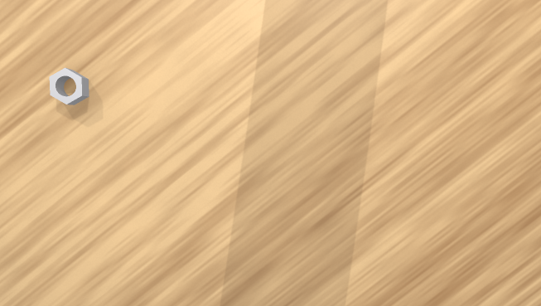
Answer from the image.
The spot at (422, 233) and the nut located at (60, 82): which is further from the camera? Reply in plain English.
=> The spot at (422, 233) sits farther back.
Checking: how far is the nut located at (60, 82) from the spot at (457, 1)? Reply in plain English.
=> About 217mm, straight-line.
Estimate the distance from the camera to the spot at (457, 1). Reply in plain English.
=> Close to 193mm.
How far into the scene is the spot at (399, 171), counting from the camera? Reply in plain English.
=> It's roughly 199mm from the lens.
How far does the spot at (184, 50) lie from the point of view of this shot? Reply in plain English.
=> Roughly 181mm.
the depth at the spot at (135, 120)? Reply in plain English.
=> It's roughly 182mm from the lens.
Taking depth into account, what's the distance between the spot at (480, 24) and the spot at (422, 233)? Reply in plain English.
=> About 121mm.
